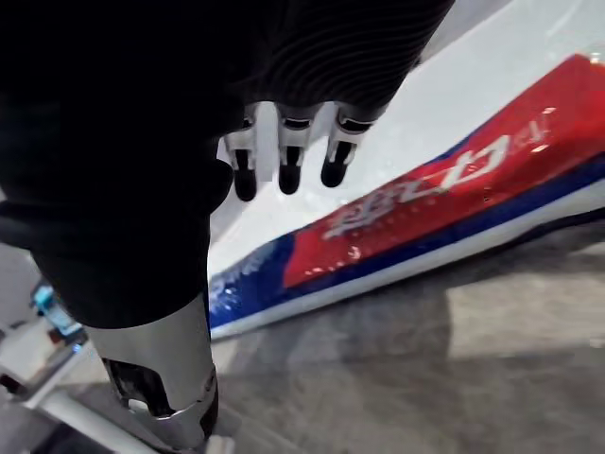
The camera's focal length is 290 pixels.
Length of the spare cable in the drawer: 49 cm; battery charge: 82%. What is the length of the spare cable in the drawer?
The spare cable in the drawer is 49 cm long.
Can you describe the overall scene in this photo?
A black robotic hand with metallic finger joints reaches in from the top and left of the view. Beside it is a shiny white package with red and blue areas and pale lettering, resting on a grey surface. The background at the lower left is blurry, with some white and light blue objects.
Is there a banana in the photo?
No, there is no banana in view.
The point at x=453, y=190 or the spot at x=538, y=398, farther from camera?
The point at x=453, y=190
